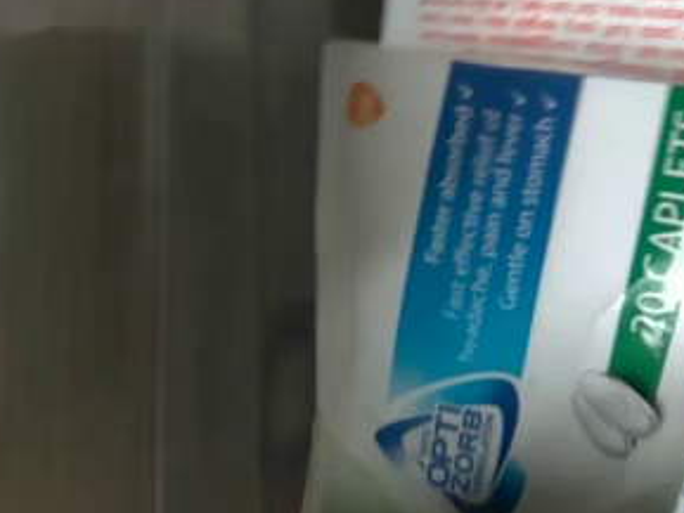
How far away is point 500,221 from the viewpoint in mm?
82

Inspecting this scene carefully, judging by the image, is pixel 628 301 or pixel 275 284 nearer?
pixel 628 301

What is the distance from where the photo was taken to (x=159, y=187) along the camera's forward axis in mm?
173

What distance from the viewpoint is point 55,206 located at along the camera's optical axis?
0.186m

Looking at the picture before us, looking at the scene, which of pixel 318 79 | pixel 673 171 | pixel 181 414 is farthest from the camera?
pixel 181 414

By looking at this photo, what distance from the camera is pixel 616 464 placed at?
0.269 ft

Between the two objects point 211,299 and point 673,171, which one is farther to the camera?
point 211,299

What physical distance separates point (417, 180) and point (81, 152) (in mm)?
118

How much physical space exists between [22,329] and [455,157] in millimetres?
148

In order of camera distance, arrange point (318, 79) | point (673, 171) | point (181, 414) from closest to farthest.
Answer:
point (673, 171) < point (318, 79) < point (181, 414)

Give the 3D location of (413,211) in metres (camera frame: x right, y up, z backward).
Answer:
(0.008, 0.005, -0.086)

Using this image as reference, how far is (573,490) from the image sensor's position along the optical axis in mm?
84

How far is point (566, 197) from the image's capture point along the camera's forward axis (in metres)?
0.080

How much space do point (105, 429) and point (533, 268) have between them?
0.139 metres

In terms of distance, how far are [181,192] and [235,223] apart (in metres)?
0.015

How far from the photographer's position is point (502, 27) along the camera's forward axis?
4.26 inches

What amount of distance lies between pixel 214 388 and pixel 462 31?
0.100m

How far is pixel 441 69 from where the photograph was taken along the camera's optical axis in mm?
83

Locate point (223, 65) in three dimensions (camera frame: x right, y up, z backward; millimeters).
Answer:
(-24, 39, -163)

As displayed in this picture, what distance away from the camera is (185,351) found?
177 millimetres

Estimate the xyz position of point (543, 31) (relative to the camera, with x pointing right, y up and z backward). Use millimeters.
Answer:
(28, 31, -106)

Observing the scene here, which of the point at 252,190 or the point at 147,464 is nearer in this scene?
the point at 252,190

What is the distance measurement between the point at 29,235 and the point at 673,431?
158 mm
